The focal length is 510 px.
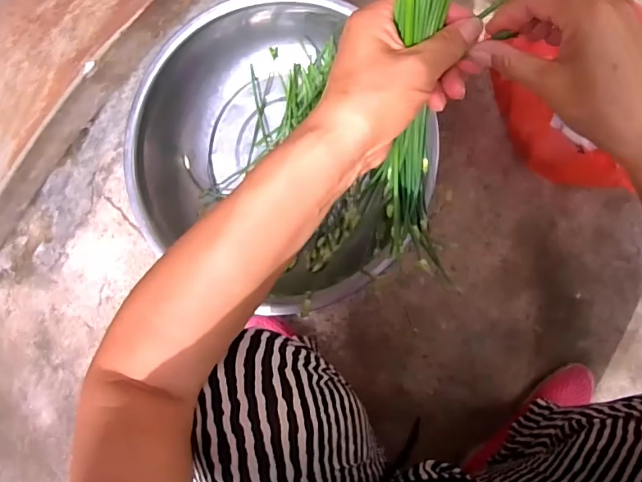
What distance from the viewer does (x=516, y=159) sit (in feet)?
2.019

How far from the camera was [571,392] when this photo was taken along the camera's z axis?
60.4cm

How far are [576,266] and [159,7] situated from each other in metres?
0.654

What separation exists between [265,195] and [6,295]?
0.713 meters

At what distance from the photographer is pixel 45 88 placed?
0.590 meters

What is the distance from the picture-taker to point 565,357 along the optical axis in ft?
2.071

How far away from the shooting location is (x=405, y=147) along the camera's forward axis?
1.044 feet

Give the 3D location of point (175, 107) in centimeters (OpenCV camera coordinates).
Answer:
(-18.2, -16.4, 59.7)

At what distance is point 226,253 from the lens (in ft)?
0.896

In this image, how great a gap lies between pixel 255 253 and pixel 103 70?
1.573ft

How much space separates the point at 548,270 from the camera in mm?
623

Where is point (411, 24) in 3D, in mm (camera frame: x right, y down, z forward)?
(48, -120, 260)

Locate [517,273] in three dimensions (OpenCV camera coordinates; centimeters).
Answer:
(25.8, 4.3, 63.0)

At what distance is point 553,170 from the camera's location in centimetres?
55.3

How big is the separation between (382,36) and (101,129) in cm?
56.5

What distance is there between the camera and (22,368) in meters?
0.763
